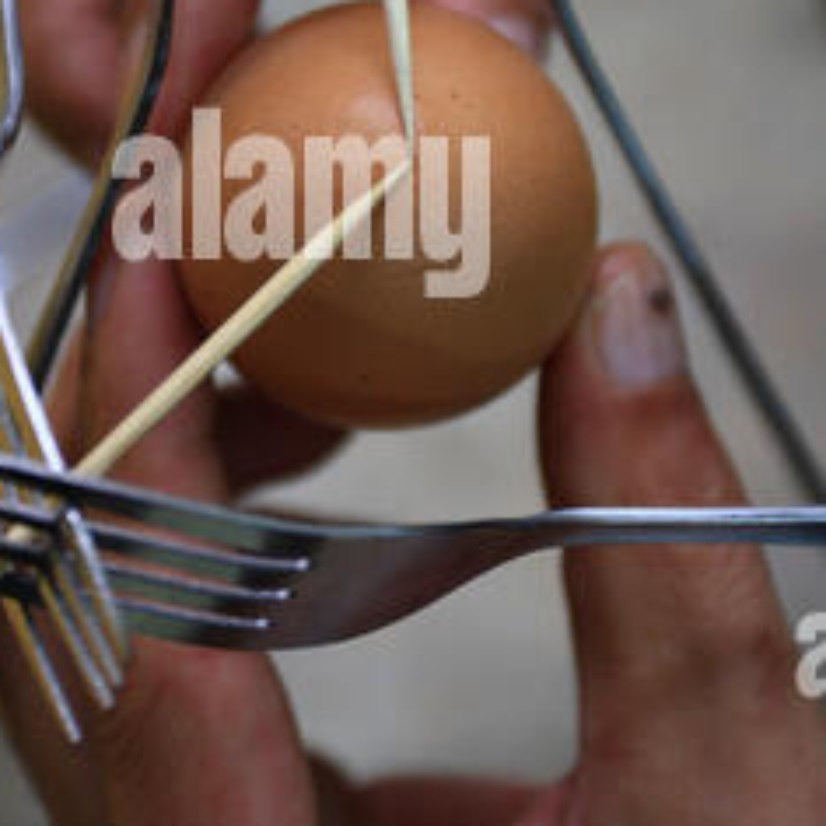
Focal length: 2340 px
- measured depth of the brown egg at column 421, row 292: 24.1 centimeters
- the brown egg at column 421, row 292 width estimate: 4.4 centimeters
